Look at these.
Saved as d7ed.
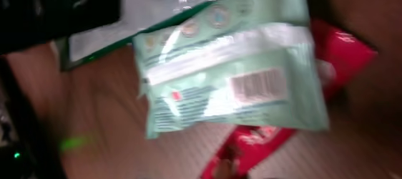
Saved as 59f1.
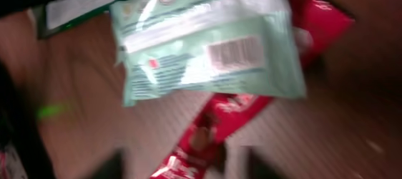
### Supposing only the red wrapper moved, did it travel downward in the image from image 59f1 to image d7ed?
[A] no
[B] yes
B

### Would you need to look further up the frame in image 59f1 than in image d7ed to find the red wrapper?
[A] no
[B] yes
B

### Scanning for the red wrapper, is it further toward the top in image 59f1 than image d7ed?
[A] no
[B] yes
B

